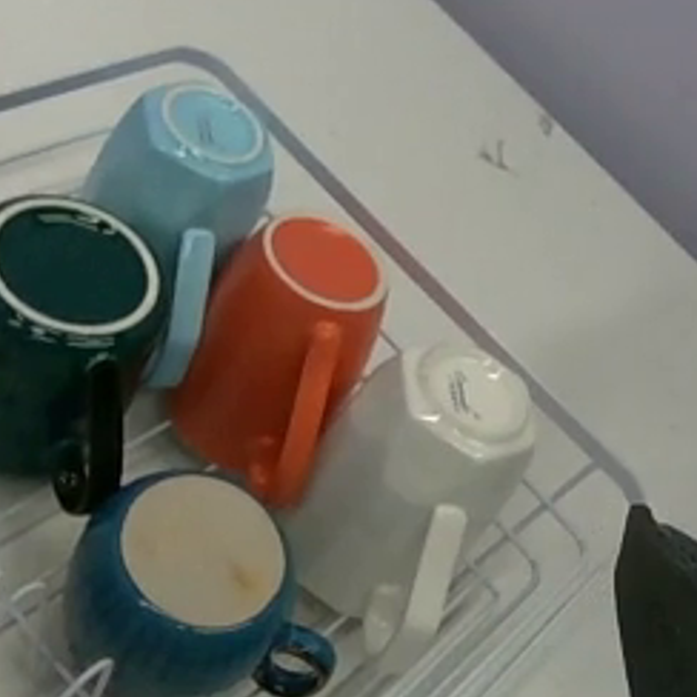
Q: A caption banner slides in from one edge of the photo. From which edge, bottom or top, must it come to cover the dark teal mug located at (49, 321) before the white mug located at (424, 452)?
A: top
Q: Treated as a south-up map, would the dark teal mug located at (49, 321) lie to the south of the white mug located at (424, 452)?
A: yes
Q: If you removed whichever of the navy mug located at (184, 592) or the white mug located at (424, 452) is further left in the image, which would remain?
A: the white mug
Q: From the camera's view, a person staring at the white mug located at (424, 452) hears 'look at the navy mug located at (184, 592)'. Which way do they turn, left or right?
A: left
